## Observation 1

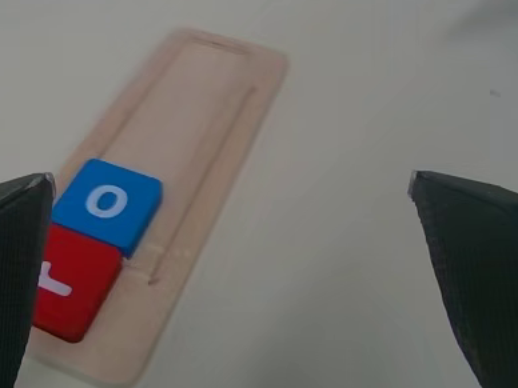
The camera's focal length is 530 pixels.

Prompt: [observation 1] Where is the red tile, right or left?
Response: left

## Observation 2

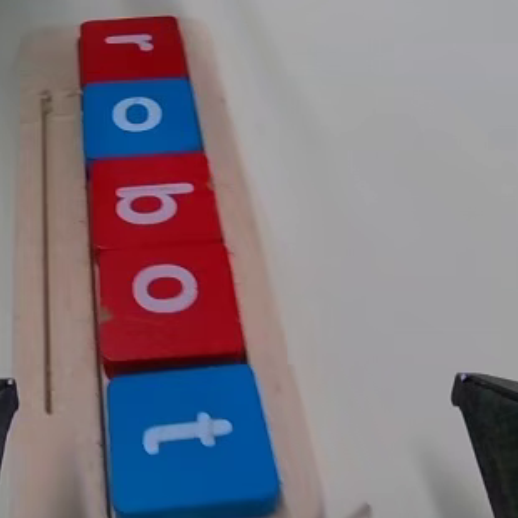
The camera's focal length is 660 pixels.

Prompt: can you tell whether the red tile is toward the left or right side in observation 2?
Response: left

